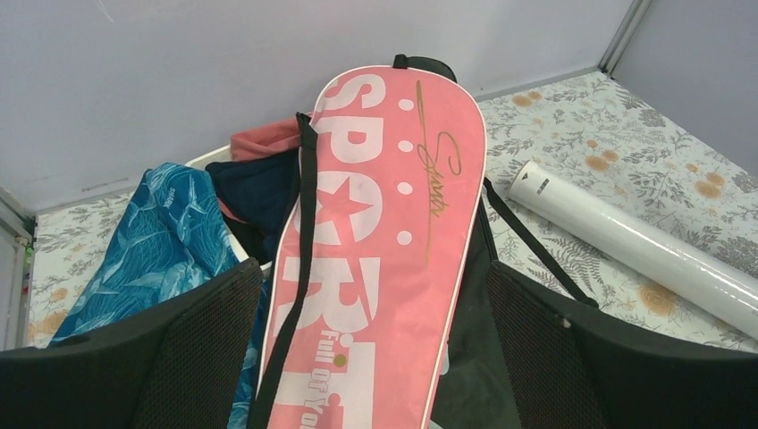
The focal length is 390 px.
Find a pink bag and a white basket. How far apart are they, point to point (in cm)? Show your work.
Pink bag: pixel (384, 232), depth ≈ 41.2 cm
White basket: pixel (210, 159), depth ≈ 52.5 cm
Difference across the image ≈ 25.7 cm
Depth difference = 52.5 − 41.2 = 11.3 cm
Total distance = √(difference across the image² + depth difference²) = √(25.7² + 11.3²) = 28.1 cm
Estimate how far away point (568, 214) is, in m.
0.537
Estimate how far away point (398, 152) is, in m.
0.466
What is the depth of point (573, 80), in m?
0.848
